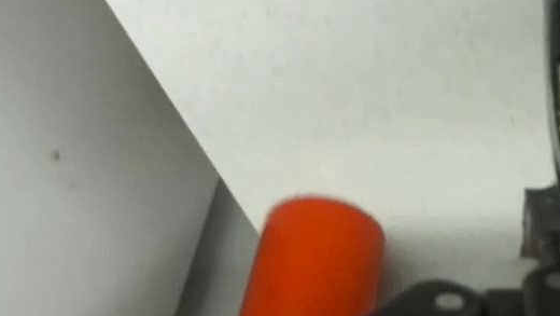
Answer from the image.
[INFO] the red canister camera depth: 49 centimeters
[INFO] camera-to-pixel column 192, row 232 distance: 62 centimeters
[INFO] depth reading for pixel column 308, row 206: 52 centimeters
